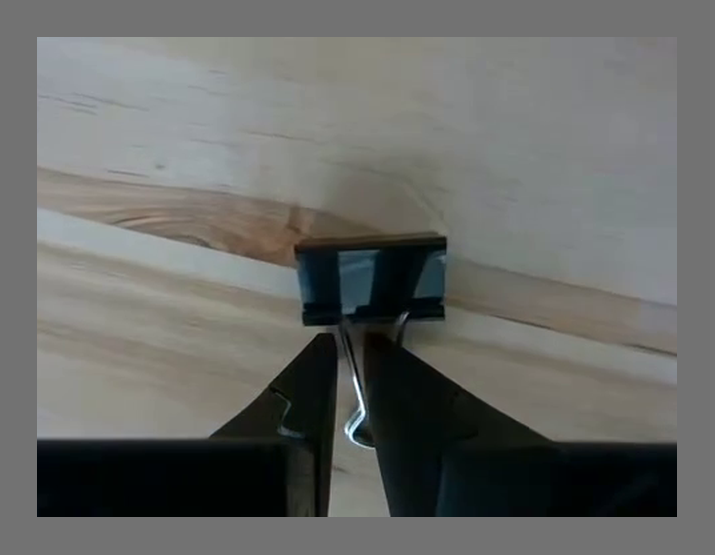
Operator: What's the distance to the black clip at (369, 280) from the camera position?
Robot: 9.8 cm
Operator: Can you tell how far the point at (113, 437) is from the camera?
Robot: 11.7 cm
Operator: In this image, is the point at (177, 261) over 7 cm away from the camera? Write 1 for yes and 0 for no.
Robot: 1
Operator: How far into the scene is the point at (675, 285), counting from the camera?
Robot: 10.8 cm
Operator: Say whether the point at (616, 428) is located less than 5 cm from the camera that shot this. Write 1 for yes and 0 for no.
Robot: 0
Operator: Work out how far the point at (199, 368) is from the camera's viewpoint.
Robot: 11.3 cm
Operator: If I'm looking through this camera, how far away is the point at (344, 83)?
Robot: 10.2 cm
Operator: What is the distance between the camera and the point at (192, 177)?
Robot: 10.6 cm
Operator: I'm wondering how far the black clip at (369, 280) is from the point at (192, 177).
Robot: 5.2 cm
